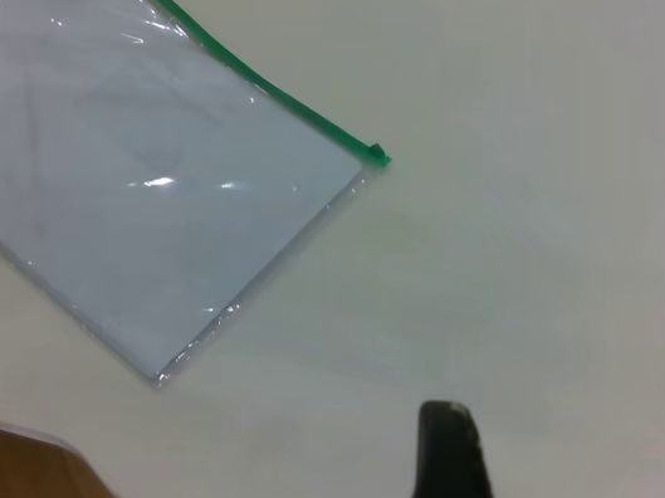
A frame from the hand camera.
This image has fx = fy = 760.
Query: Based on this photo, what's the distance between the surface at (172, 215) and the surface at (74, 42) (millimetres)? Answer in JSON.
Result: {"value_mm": 173}
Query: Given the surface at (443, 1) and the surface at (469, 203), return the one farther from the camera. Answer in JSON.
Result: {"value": "surface at (443, 1)"}
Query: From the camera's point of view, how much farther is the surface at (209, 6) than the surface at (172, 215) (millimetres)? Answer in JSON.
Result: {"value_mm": 92}
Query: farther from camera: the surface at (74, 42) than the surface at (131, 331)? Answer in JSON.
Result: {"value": true}
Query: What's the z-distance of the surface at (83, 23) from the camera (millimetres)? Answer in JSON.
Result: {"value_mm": 594}
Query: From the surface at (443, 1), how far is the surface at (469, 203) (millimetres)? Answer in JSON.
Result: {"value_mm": 196}
